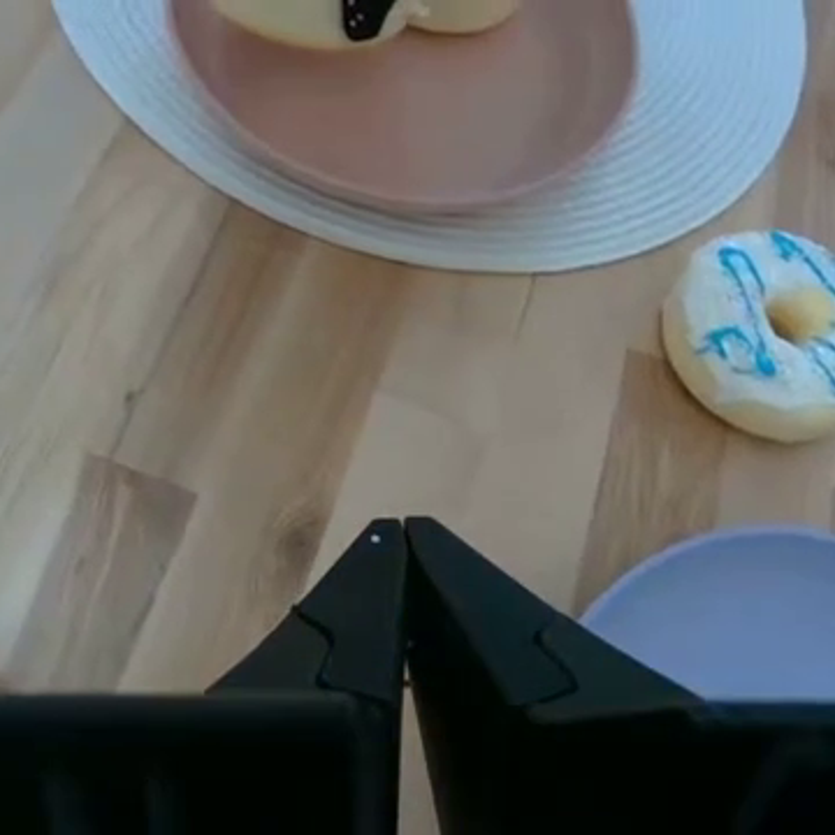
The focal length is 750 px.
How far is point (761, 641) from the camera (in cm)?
24.9
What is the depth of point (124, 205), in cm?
28.4
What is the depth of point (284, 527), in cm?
25.0
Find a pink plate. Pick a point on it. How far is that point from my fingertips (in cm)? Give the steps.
Where the fingertips would meet: pixel (408, 556), depth ≈ 11.0 cm
Pink plate: pixel (430, 124), depth ≈ 30.6 cm
Ahead = object depth − fingertip depth = 30.6 − 11.0 = 19.6 cm
Right of the fingertips ≈ 2.7 cm
Down from the fingertips ≈ -14.2 cm
Total distance = √(ahead² + right² + down²) = √(19.6² + 2.7² + (-14.2)²) = 24.4 cm
